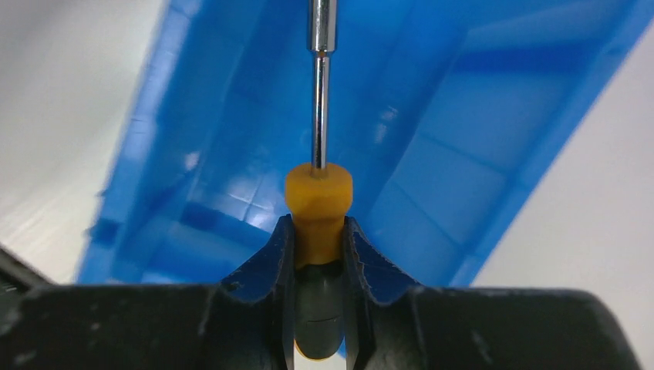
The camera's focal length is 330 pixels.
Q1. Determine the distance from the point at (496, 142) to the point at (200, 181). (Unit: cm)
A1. Around 18.4 centimeters.

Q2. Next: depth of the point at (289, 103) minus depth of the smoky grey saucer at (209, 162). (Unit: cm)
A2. No smoky grey saucer in view, so I can't say.

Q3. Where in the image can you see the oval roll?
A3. No oval roll in view, so I can't say.

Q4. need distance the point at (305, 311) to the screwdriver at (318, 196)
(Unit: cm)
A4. Around 4.5 centimeters.

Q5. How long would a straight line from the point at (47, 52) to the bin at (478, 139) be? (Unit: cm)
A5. Around 25.9 centimeters.

